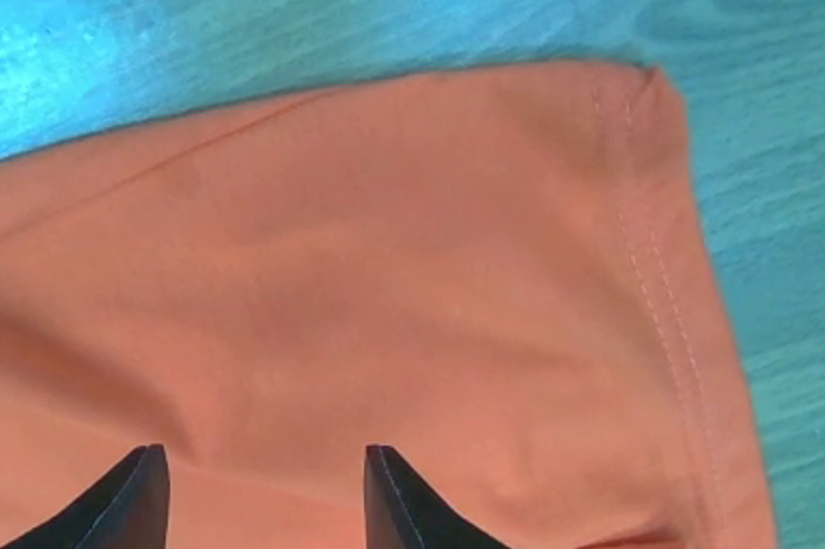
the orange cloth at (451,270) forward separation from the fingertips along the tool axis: 0.065m.
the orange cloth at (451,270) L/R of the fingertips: Right.
